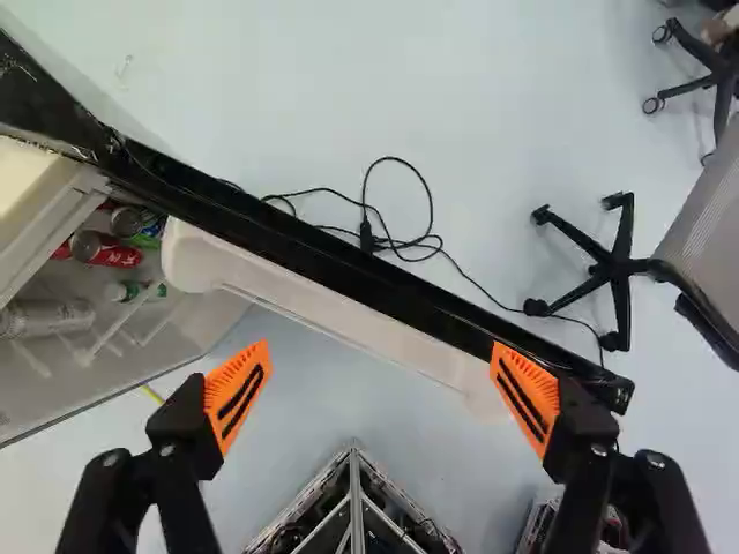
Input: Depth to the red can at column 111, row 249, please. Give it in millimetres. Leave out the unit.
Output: 480
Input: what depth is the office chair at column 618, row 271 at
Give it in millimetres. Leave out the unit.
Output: 970
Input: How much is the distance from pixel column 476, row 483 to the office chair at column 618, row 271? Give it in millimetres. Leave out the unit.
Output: 943
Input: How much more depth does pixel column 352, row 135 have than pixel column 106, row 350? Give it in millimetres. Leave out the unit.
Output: 431
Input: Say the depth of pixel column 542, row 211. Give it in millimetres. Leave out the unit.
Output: 1069
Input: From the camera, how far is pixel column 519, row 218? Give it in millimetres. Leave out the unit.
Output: 1117
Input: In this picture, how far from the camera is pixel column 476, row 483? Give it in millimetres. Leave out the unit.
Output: 1054
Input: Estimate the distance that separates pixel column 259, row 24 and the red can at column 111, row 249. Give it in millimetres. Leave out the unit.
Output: 1055
